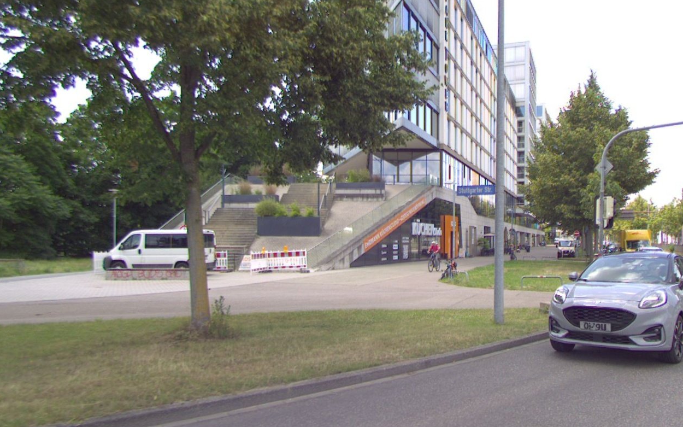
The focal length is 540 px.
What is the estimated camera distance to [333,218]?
37.9 m

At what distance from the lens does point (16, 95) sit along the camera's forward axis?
902cm

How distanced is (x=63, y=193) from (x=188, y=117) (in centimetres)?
4822

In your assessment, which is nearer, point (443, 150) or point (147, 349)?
point (147, 349)

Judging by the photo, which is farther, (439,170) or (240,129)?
(439,170)

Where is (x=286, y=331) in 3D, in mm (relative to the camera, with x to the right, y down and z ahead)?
(-1036, 2182, 10444)

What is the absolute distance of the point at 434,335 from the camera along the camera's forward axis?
905 centimetres

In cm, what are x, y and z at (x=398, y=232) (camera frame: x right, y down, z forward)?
(423, 132, 3951)

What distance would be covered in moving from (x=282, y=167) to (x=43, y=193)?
35258 mm

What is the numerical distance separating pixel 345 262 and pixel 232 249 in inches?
255

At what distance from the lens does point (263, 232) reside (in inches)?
1374

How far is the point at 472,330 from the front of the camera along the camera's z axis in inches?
369

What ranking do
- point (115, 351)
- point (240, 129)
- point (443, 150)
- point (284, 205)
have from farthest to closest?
point (443, 150) > point (284, 205) > point (240, 129) > point (115, 351)

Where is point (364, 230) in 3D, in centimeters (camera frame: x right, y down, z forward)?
(151, 111, 3515)

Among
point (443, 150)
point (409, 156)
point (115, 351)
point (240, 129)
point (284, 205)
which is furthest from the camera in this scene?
point (409, 156)

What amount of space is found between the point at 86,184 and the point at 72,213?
317cm

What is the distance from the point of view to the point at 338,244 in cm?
3303

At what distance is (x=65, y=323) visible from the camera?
11610 millimetres

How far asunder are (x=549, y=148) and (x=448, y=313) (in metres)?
22.5

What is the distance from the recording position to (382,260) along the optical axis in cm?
3696

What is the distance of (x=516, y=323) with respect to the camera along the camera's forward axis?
1039cm

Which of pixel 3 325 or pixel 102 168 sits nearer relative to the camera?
pixel 3 325

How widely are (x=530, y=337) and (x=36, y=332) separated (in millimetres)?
9225
